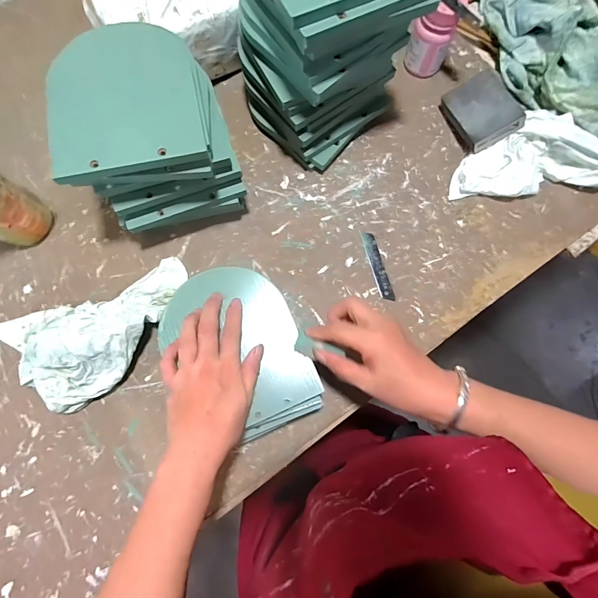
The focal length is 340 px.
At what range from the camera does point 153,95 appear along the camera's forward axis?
0.34m

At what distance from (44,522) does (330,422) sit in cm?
34.3

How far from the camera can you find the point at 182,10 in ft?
1.39

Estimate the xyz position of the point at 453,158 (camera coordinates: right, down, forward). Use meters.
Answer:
(0.231, -0.211, 0.501)

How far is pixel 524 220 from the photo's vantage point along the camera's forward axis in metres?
0.48

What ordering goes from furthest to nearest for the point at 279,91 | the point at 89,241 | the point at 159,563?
the point at 89,241 → the point at 279,91 → the point at 159,563

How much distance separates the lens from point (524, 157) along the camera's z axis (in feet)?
1.55

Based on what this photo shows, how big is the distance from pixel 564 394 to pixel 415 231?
1.30 m

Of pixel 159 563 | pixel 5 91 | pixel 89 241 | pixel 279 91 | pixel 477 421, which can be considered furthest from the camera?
pixel 5 91

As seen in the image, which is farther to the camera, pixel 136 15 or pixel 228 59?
pixel 228 59

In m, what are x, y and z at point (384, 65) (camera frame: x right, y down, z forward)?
(0.108, -0.295, 0.420)

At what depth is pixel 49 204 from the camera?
476 millimetres

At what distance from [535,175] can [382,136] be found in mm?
226

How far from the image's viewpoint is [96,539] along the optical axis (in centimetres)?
38.7

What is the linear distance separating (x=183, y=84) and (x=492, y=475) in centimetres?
42.9

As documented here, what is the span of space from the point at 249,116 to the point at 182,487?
0.49 m

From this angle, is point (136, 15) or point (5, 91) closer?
point (136, 15)

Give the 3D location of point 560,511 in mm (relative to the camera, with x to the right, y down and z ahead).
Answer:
(142, 116, 187)

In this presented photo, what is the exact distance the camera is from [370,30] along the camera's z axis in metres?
0.34

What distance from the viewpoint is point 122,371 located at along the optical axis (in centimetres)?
40.6

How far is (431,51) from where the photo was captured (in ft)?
1.62

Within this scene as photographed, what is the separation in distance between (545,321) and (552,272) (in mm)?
212

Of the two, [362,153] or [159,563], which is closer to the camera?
[159,563]
